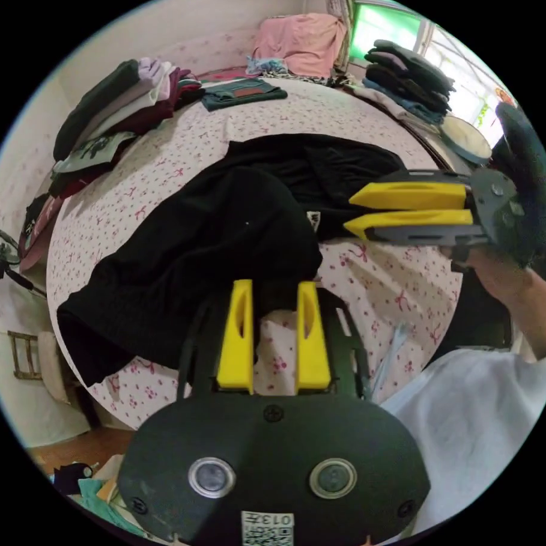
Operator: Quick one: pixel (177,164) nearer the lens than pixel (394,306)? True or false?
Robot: false
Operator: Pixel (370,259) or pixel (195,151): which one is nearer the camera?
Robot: pixel (370,259)
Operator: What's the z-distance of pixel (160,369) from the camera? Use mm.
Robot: 179 millimeters
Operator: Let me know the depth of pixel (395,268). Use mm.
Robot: 226 millimeters
